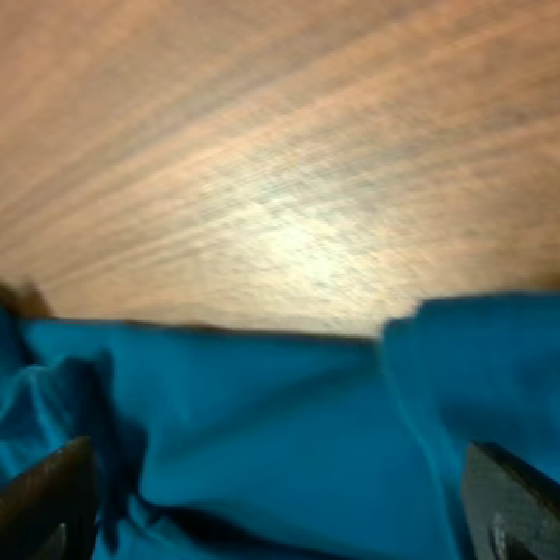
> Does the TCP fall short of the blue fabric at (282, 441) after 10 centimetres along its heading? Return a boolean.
false
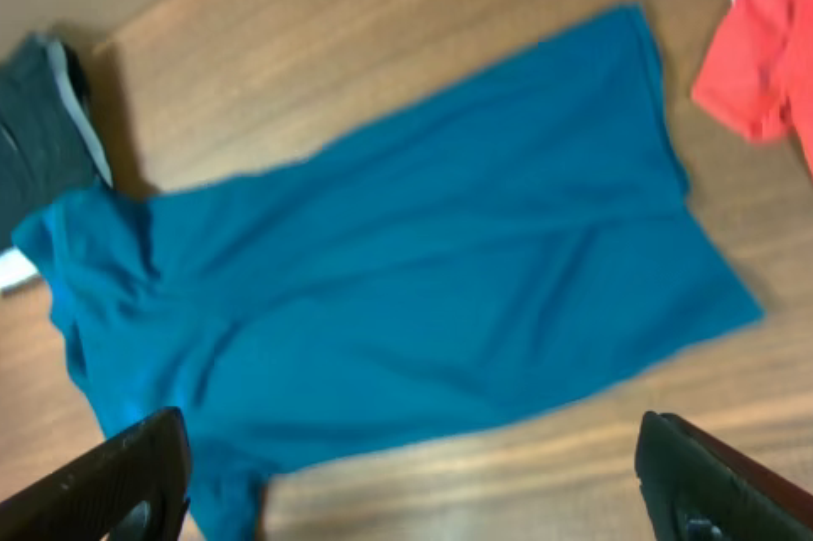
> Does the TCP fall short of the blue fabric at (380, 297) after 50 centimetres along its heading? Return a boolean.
false
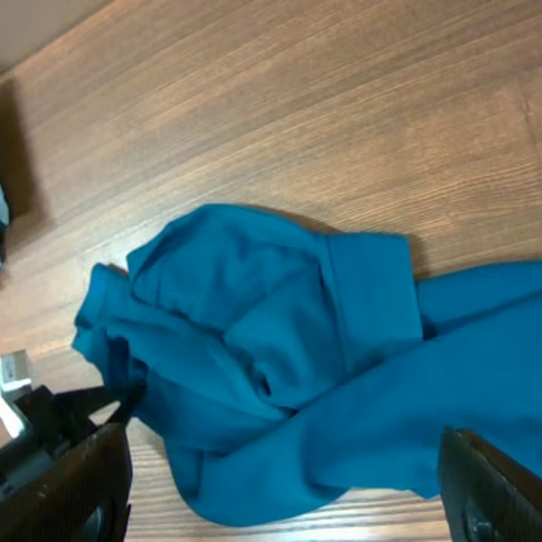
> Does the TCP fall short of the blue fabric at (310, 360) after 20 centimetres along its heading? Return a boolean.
true
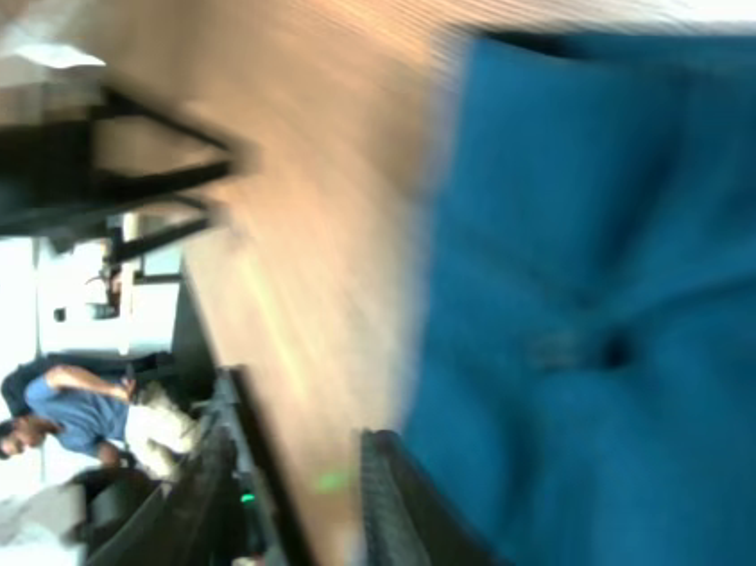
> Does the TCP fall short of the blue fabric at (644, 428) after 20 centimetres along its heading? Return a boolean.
false
